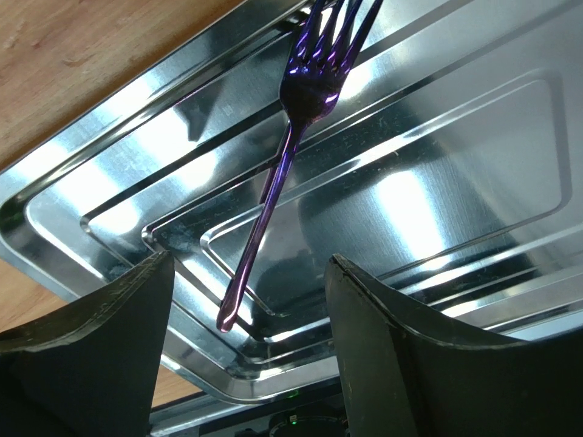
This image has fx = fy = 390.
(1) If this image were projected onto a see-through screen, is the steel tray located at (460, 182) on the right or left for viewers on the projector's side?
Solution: right
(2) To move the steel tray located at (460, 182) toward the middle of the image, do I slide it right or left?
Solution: left
